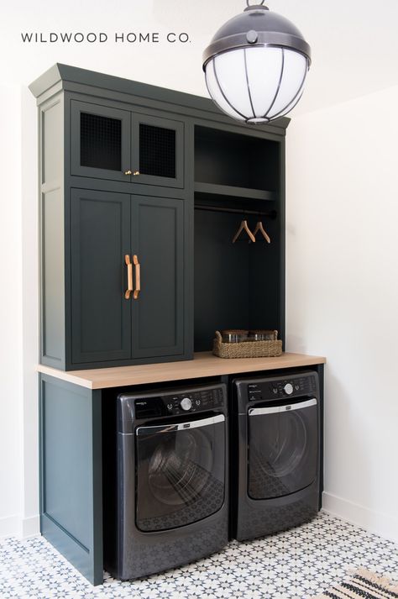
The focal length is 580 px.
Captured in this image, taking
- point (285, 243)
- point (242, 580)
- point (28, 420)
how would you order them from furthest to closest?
point (285, 243)
point (28, 420)
point (242, 580)

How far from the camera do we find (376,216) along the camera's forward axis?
10.8ft

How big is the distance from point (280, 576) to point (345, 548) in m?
0.50

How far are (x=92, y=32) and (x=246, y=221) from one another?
68.5 inches

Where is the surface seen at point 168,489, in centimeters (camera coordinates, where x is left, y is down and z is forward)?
(15, 92, 279)

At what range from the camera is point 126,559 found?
2.68 meters

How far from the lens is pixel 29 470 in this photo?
3.23m

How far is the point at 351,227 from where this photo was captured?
3449mm

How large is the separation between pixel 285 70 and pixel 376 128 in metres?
1.91

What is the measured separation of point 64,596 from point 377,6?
283 cm

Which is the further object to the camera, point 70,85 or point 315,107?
point 315,107

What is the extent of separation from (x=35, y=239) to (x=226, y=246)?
1345 millimetres

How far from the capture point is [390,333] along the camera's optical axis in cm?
322

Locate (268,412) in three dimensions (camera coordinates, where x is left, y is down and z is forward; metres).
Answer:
(-0.38, 0.61, 3.15)

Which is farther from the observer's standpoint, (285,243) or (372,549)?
(285,243)

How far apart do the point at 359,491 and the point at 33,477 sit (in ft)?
6.19

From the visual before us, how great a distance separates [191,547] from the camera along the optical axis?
2867mm

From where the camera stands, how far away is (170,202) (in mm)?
3318

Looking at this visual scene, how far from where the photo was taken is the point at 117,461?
2.71m

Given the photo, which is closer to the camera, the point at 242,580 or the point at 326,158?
the point at 242,580

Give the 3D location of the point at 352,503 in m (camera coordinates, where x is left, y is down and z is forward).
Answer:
(-0.91, 1.21, 3.43)

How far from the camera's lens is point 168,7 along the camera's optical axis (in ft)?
7.39

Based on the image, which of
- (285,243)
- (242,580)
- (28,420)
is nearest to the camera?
(242,580)
